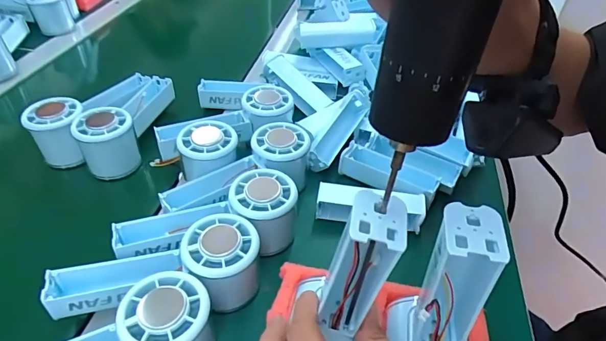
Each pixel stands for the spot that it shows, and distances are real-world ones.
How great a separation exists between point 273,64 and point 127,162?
216 millimetres

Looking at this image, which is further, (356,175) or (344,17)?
(344,17)

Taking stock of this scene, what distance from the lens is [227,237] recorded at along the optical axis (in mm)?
306

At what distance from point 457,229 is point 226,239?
178 mm

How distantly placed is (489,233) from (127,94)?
1.492 feet

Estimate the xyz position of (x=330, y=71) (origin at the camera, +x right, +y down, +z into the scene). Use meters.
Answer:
(0.038, -0.136, 0.557)

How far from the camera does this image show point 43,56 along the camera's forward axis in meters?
0.662

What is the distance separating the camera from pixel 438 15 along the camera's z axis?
13.2 cm

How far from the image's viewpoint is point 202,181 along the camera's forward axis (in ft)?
1.242

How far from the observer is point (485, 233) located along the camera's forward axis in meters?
0.180

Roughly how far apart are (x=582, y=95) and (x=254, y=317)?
29.3cm

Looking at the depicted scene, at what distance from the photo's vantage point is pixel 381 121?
0.149 metres

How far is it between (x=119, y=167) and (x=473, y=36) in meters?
0.391

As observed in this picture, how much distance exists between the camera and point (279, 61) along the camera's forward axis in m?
0.534

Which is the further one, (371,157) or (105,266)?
(371,157)

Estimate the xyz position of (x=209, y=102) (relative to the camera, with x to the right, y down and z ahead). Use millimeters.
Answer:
(-122, -88, 525)

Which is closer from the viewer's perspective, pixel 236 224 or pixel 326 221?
pixel 236 224

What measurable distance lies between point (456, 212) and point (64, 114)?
0.406 m

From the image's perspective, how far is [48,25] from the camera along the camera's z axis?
2.292 ft

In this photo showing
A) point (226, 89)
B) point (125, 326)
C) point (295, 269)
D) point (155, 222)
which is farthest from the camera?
point (226, 89)

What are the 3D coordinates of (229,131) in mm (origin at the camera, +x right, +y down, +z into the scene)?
(-73, -38, 402)

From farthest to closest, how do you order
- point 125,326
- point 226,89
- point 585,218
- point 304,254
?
point 585,218 > point 226,89 > point 304,254 > point 125,326

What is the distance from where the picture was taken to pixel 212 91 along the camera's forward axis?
0.516m
